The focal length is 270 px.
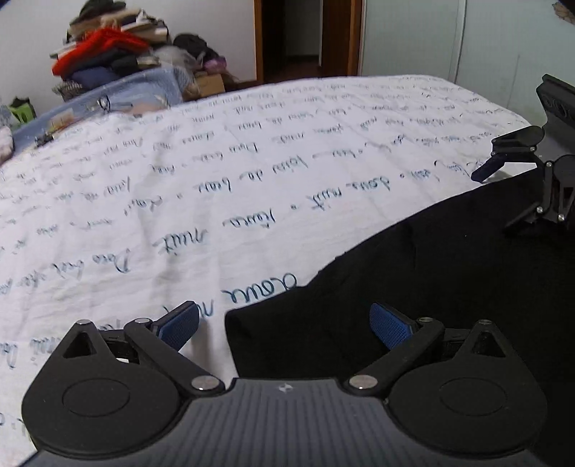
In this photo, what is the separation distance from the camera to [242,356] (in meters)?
0.131

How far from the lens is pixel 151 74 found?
0.819m

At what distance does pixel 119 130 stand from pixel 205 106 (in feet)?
0.527

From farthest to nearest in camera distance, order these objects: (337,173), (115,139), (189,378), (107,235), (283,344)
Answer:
(115,139), (337,173), (107,235), (283,344), (189,378)

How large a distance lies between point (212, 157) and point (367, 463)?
30.2cm

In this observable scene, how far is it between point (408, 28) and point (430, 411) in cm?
151.7

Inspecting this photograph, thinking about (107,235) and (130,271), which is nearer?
(130,271)

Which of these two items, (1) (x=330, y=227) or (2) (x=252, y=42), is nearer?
(1) (x=330, y=227)

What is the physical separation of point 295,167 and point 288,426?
0.249 m

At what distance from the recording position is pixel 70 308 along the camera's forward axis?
148mm

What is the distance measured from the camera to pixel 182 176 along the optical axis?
0.262 m

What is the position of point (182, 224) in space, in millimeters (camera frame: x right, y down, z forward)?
(-84, -12, 209)

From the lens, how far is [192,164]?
0.279 m

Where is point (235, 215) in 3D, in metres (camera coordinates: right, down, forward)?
(-0.041, -0.019, 0.216)

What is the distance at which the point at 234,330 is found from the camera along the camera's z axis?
13.9 cm

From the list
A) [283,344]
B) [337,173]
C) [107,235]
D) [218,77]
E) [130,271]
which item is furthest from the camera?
[218,77]

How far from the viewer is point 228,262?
182 millimetres

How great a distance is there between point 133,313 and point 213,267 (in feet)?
0.210

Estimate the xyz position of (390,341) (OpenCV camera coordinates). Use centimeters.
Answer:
(4.7, 4.6, 10.9)

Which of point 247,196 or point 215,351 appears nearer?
point 215,351

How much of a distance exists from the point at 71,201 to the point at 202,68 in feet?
6.893

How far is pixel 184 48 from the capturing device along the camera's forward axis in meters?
1.669

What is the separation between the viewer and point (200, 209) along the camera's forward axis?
222 mm
